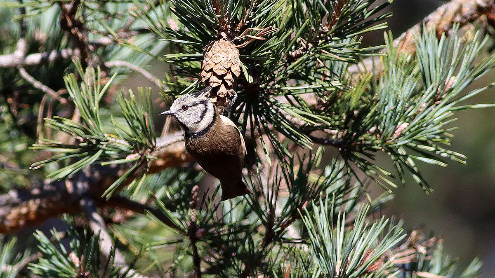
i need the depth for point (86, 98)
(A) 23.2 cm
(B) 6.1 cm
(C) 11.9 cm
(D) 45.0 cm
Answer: D
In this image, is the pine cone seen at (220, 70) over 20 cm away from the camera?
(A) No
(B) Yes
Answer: B
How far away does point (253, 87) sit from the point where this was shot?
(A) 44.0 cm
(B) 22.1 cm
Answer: A
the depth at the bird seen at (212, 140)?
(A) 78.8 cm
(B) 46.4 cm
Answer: B
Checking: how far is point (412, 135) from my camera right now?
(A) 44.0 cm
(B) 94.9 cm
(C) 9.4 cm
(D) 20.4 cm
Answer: A
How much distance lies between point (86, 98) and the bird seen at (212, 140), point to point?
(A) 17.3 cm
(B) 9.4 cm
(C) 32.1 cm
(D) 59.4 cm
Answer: B
